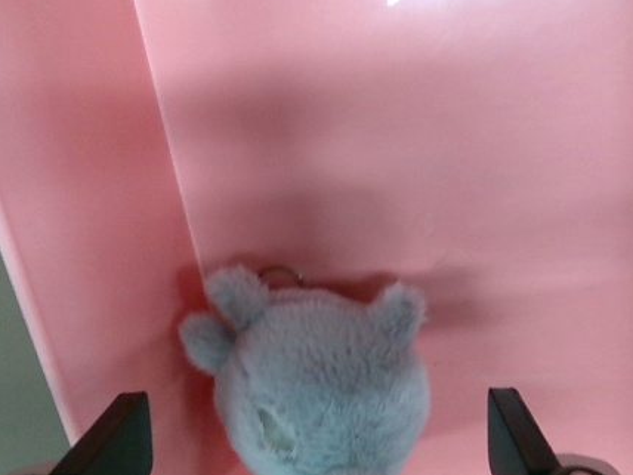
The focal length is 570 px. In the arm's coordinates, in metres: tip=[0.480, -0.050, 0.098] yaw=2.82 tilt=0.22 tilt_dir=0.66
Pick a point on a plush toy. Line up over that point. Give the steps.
Plush toy: at (321, 388)
Going straight down, the gripper lands at: (357, 258)
Error right in the image ≈ -0.007 m
Error up in the image ≈ -0.027 m
Image right, in the arm's axes = (cos(yaw), sin(yaw)) = (cos(2.82), sin(2.82)) = (-0.949, 0.316)
Image up, in the arm's axes = (-sin(yaw), cos(yaw)) = (-0.316, -0.949)
Move = error right · image right + error up · image up = -0.007 · (-0.949, 0.316) + (-0.027) · (-0.316, -0.949) = (0.015, 0.023) m
Target = tip + move = (0.480, -0.050) + (0.015, 0.023) = (0.495, -0.027) m
Length of the move = √(0.015² + 0.023²) = 0.027 m
Already lined up (within 0.02 m)? 0.027 ≥ 0.02, so no
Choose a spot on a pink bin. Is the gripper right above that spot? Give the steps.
Pink bin: at (509, 71)
Going straight down, the gripper lands at: (357, 258)
Error right in the image ≈ 0.061 m
Error up in the image ≈ 0.083 m
Image right, in the arm's axes = (cos(yaw), sin(yaw)) = (cos(2.82), sin(2.82)) = (-0.949, 0.316)
Image up, in the arm's axes = (-sin(yaw), cos(yaw)) = (-0.316, -0.949)
Move = error right · image right + error up · image up = 0.061 · (-0.949, 0.316) + 0.083 · (-0.316, -0.949) = (-0.084, -0.059) m
Target = tip + move = (0.480, -0.050) + (-0.084, -0.059) = (0.396, -0.109) m
Length of the move = √((-0.084)² + (-0.059)²) = 0.103 m
Lined up (within 0.02 m)? 0.103 ≥ 0.02, so no
